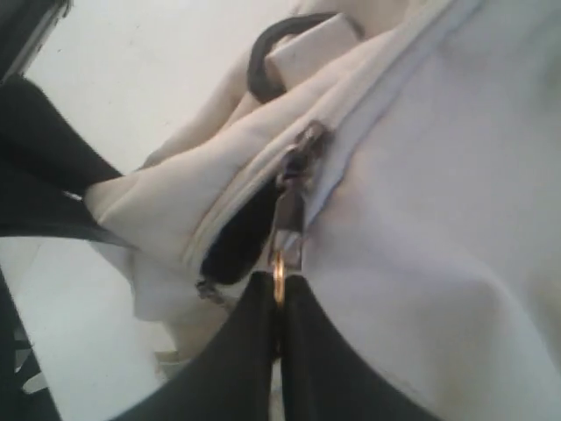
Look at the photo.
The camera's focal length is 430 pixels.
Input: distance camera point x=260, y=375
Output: ~0.071 meters
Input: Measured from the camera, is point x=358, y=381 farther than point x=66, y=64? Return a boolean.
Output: false
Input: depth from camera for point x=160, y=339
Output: ~0.366 meters
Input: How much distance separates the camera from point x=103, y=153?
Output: ~0.413 meters
